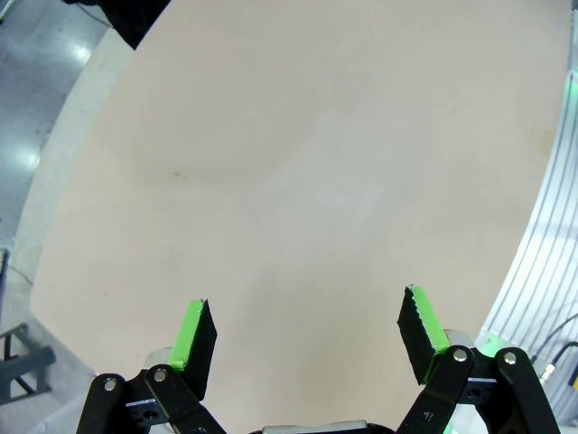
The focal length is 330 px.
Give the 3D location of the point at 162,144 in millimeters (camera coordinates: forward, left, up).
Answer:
(398, 165, 101)

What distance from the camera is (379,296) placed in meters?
0.37

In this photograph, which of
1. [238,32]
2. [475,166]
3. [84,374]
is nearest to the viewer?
[475,166]

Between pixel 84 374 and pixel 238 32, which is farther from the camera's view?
pixel 84 374

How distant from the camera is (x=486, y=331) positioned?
1.597ft

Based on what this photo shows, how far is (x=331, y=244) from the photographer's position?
0.37 metres

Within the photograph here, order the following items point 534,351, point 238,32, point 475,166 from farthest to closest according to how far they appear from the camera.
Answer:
point 534,351, point 238,32, point 475,166

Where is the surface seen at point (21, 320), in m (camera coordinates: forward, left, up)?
(1.426, 1.601, -0.590)

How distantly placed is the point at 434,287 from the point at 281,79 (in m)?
0.32

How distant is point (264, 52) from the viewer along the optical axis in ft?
1.28

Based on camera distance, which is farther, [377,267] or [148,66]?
[148,66]

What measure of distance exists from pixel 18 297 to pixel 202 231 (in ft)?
6.15

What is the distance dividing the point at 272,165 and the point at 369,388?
0.30 meters

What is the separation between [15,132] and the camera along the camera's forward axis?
144.9 centimetres

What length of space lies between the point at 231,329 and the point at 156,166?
226 millimetres

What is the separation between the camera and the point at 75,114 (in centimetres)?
140.0

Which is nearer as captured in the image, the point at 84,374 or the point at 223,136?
the point at 223,136

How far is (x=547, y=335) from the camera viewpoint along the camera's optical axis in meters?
0.47

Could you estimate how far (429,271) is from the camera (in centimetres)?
36.1

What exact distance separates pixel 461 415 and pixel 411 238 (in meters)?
0.35

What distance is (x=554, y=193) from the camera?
1.575ft

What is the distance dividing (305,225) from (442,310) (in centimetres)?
19.6

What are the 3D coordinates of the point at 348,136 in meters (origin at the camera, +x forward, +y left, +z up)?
(0.376, -0.070, 0.101)
